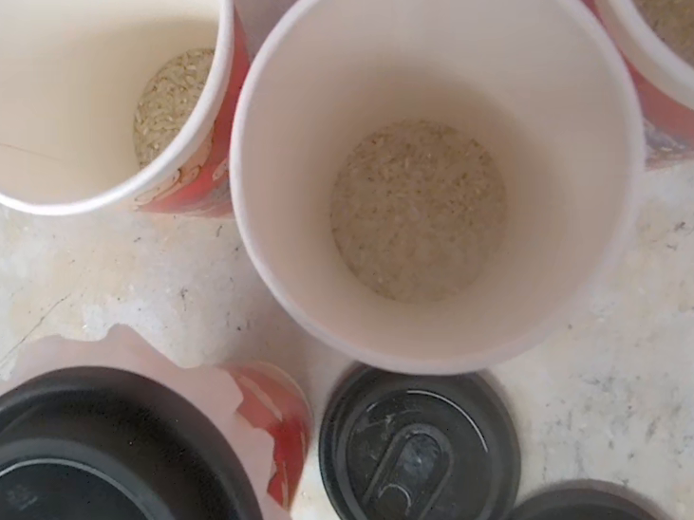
What's the range from the camera to the point at (167, 95)?
[A] 26.9 cm
[B] 50.2 cm
[C] 93.7 cm
-> A
Estimate the distance that separates the point at (211, 255) and the point at (62, 294).
[A] 8.6 cm
[B] 5.1 cm
[C] 3.0 cm
[D] 1.8 cm
-> A
How far is the point at (166, 91) away from the point at (586, 141)?
[A] 18.0 cm
[B] 37.2 cm
-> A
Estimate the true distance between the point at (167, 95) and the point at (654, 46).
[A] 12.2 cm
[B] 19.2 cm
[C] 30.4 cm
[D] 7.7 cm
-> B
Is the point at (586, 141) at less than 8 cm from the camera?
[A] No
[B] Yes
-> A
For this image, determine the depth of the point at (62, 294).
[A] 67.0 cm
[B] 32.5 cm
-> B
What's the depth of the point at (654, 46) in this frame?
[A] 7.5 cm
[B] 14.0 cm
-> B
